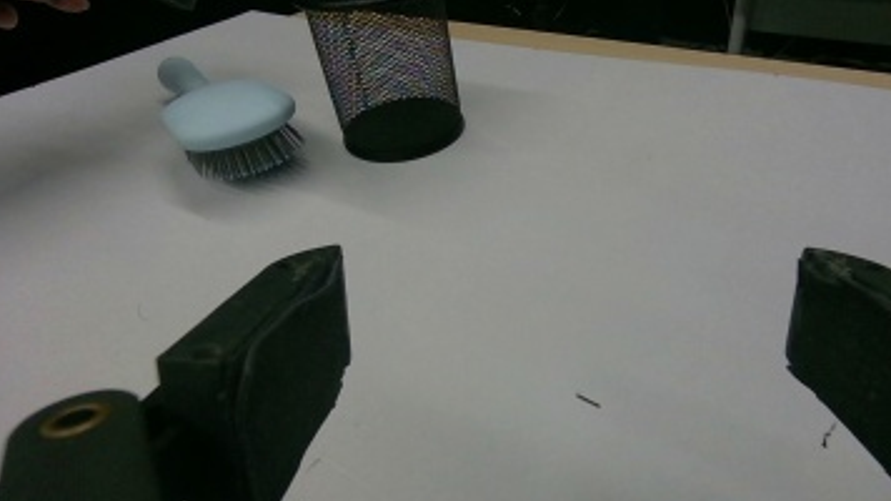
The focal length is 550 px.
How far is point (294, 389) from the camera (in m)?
0.073
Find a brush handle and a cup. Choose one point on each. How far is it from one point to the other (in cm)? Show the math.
Brush handle: at (178, 73), depth ≈ 41.9 cm
Cup: at (374, 8), depth ≈ 28.8 cm
Offset in the image plane ≈ 18.7 cm
Depth offset = 41.9 − 28.8 = 13.1 cm
Distance = √(offset in the image plane² + depth offset²) = √(18.7² + 13.1²) = 22.8 cm
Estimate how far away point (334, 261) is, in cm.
8.6
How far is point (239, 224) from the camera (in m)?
0.306
